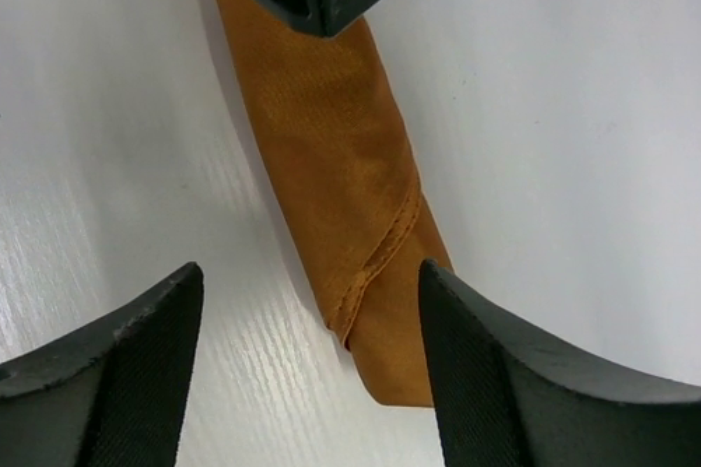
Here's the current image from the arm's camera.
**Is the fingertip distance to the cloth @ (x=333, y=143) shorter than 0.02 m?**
Nope

